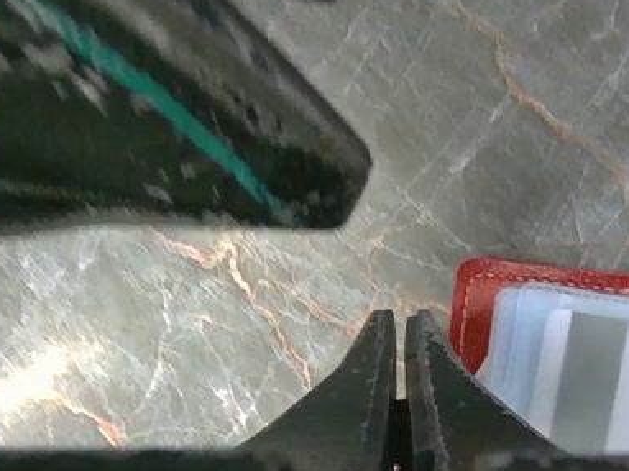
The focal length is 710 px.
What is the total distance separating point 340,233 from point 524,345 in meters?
0.06

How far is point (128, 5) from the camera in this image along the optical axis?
0.187ft

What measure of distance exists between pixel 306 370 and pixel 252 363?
0.02 metres

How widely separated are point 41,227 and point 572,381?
0.12 metres

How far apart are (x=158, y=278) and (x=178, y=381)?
3.0 cm

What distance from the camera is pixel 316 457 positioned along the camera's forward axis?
0.248ft

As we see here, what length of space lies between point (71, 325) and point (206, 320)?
4.5 centimetres

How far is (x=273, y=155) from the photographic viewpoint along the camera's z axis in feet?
0.24

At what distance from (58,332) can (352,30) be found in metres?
0.12

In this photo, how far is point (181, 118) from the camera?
0.07m

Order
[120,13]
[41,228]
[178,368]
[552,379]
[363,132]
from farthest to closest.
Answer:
[178,368] > [363,132] > [552,379] > [41,228] > [120,13]

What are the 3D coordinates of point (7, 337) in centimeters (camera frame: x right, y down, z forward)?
(-9.3, 3.1, 23.0)

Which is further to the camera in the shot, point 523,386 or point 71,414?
point 71,414

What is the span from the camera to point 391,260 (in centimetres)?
18.4

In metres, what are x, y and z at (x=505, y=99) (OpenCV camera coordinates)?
(0.047, -0.034, 0.171)

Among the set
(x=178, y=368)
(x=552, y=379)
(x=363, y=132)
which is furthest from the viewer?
(x=178, y=368)

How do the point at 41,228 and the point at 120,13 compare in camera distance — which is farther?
the point at 41,228

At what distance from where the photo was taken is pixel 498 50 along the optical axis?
171mm

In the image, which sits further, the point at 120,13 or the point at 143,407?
the point at 143,407

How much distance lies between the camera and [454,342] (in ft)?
0.58

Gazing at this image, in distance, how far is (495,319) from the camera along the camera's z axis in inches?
6.50

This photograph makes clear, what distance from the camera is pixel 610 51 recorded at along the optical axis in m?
0.16

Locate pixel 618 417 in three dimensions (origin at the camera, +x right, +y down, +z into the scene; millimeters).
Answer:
(69, 41, 152)
